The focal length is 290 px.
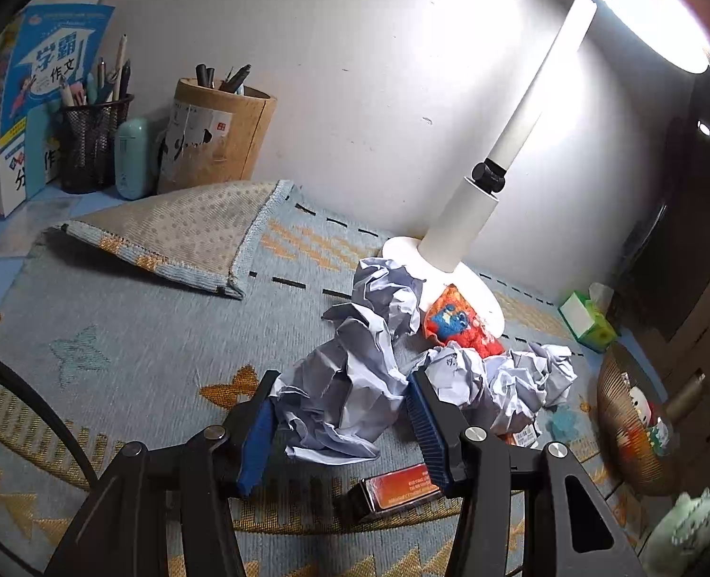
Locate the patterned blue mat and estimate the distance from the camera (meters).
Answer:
(133,346), 0.120 meters

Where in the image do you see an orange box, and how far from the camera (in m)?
(399, 493), 0.106 m

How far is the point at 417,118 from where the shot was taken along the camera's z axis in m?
0.27

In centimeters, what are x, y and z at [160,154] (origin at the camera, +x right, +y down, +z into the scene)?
(-17.6, -12.6, 20.3)

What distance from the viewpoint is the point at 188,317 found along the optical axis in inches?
5.98

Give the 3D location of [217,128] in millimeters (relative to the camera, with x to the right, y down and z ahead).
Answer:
(-101, -122, 177)

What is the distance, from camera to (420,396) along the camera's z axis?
9.3 cm

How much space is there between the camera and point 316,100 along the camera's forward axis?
0.25 meters

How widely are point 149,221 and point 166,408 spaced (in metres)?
0.12

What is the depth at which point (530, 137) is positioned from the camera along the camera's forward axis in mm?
284

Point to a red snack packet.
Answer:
(460, 327)

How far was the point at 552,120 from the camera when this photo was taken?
0.866 ft

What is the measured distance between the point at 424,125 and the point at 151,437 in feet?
1.15

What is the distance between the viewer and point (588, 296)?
1.471 feet

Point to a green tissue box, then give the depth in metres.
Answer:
(588, 322), 0.406 metres

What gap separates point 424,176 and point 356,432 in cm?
30.0

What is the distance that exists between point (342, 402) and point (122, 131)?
27.4 centimetres

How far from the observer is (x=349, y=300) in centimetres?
22.8

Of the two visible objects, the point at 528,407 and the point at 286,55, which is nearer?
the point at 528,407

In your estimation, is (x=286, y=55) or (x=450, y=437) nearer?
(x=450, y=437)

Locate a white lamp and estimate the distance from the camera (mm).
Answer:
[460,223], 278 mm

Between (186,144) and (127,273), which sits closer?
(127,273)
